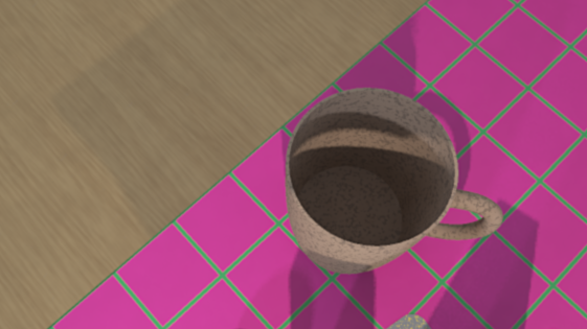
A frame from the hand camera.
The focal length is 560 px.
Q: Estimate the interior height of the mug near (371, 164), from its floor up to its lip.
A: around 10 centimeters
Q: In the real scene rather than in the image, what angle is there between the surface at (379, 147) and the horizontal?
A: around 86°
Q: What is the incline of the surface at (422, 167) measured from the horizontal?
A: around 88°
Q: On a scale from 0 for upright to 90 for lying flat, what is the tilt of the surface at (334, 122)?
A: around 1°
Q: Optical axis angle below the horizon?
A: around 70°
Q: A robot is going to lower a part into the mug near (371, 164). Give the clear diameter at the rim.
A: around 8 centimeters
